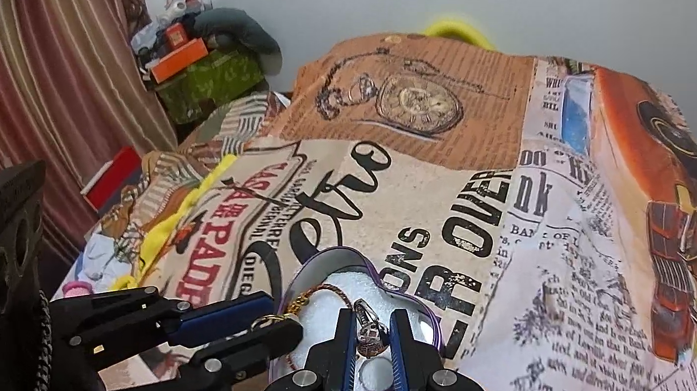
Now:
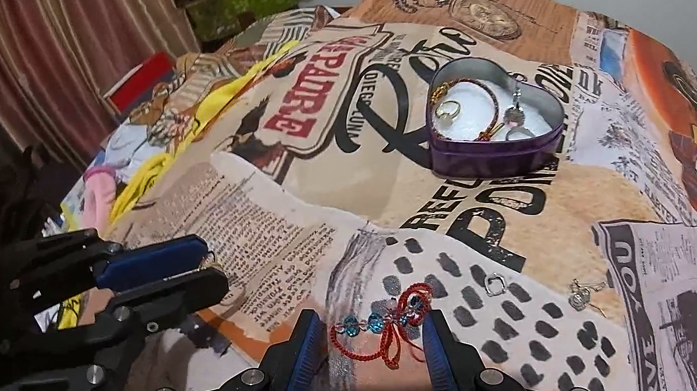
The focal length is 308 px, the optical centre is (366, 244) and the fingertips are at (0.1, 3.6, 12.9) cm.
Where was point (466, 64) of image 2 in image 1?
[326, 262]
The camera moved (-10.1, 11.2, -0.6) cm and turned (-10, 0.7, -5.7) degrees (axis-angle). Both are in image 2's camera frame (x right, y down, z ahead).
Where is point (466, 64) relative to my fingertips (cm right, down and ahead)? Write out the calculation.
Same point in image 1: (326, 262)
Lens distortion: too large to triangulate
Depth ≈ 19.9 cm
Right of the camera ≈ 7.7 cm
Down from the camera ≈ -13.9 cm
From the fingertips = (right, down, depth) − fingertips = (7.7, -13.9, 19.9) − (0.1, 3.6, 12.9) = (7.6, -17.5, 7.0) cm
Between the fingers? no
